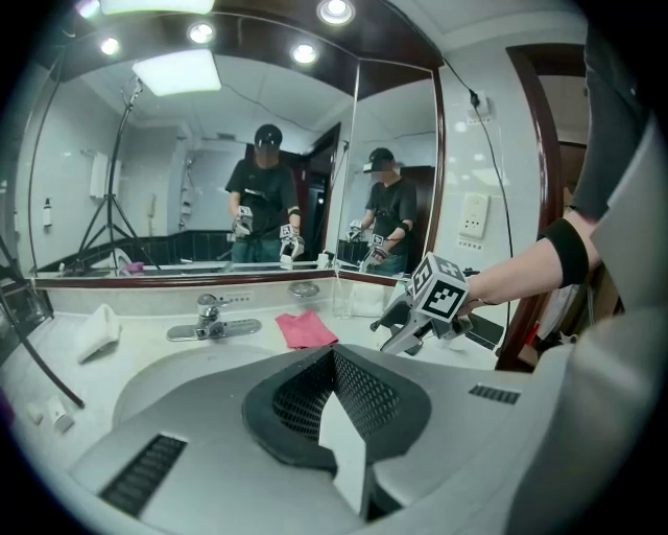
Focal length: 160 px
In this image, is point (391, 288) over 1200 mm away from the camera? Answer yes or no.
no
Checking: how far is point (427, 338) from my camera right now in mm?
452 mm
How far is it from point (421, 358) over to point (427, 338) in mm?
116 mm
is point (223, 347) nearer to camera compared to point (332, 319)
Answer yes or no.
yes
